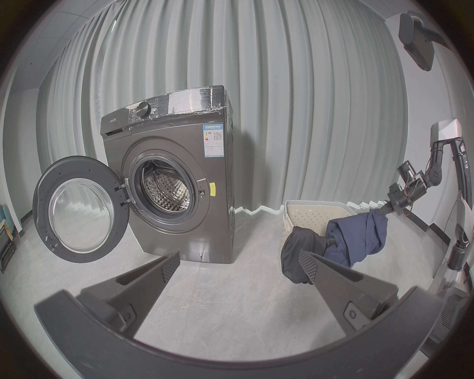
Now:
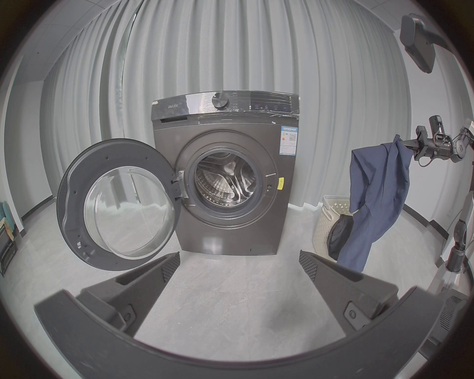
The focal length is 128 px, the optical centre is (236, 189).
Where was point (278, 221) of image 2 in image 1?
[221, 230]
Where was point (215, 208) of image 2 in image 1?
[161, 213]
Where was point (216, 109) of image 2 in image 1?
[140, 119]
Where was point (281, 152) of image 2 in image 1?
[206, 155]
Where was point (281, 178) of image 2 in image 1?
[212, 184]
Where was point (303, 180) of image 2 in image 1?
[277, 182]
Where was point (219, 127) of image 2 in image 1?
[146, 135]
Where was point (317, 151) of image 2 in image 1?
[292, 149]
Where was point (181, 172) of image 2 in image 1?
[126, 179]
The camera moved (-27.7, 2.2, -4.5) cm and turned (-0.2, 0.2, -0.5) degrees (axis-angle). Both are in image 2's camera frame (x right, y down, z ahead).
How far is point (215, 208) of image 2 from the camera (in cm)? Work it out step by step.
Same point in image 1: (161, 213)
Lens distortion: too large to triangulate
Depth by eye ≈ 63.8 cm
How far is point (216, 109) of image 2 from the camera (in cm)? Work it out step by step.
Same point in image 1: (140, 119)
Lens distortion: too large to triangulate
Depth by eye ≈ 41.4 cm
